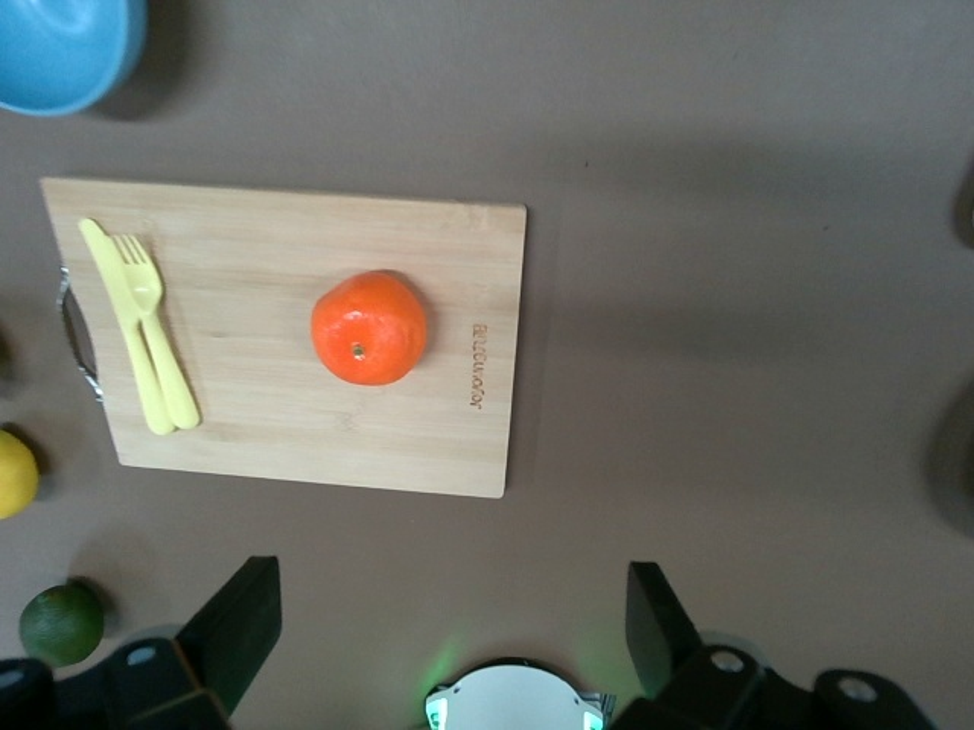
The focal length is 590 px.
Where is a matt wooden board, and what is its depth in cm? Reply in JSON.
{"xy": [248, 259], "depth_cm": 41.3}
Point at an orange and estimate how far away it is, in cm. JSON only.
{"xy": [370, 320], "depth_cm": 36.9}
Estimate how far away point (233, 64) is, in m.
0.37
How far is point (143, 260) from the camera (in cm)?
41.3
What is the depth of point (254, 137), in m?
0.39
